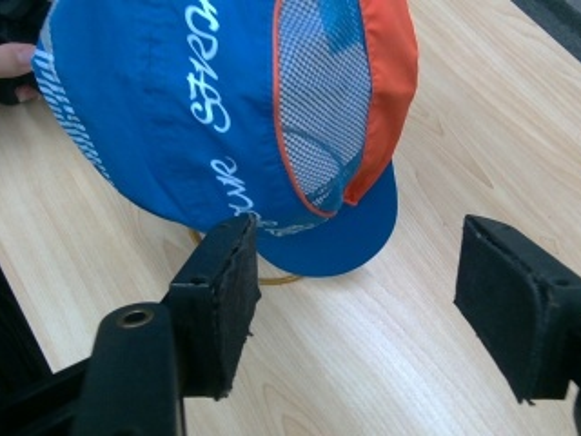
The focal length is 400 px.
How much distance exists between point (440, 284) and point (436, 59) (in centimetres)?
24.7

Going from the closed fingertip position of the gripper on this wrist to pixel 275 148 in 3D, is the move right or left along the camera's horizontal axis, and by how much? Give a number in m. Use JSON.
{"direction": "left", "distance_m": 0.024}

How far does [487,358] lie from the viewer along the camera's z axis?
31.6 centimetres

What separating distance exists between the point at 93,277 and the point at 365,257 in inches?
9.35

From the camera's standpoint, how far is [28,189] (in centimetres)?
38.8

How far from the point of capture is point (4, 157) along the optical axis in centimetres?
40.0

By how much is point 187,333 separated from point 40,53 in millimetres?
151

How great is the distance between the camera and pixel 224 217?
179 mm

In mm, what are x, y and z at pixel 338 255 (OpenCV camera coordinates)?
(37, 28, 297)

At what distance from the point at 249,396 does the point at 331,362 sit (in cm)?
7.1

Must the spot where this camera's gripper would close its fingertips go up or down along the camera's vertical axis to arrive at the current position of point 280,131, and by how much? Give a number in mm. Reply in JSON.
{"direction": "up", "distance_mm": 41}

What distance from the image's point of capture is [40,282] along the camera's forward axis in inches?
14.10

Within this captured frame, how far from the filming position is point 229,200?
171mm

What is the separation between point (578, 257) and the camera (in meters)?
0.340

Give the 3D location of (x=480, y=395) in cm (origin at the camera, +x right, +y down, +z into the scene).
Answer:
(15.5, 14.5, 30.8)

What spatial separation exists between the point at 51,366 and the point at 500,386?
0.367 metres

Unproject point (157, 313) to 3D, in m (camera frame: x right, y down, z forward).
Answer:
(-0.023, 0.017, 0.071)

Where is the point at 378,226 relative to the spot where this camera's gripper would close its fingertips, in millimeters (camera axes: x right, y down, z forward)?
(43, -3, 159)

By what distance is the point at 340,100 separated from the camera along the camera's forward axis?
0.523ft

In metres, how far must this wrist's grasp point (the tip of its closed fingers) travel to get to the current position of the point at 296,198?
0.066

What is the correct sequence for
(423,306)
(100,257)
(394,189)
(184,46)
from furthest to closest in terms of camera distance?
(100,257) > (423,306) > (394,189) > (184,46)

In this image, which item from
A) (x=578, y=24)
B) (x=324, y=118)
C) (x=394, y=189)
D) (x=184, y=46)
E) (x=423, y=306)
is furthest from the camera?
(x=578, y=24)

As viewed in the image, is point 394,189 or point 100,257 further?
point 100,257

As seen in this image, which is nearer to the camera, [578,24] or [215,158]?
[215,158]

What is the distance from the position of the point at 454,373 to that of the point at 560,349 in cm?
28.2

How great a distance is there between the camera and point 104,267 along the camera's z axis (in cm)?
35.9

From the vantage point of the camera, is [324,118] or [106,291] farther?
[106,291]
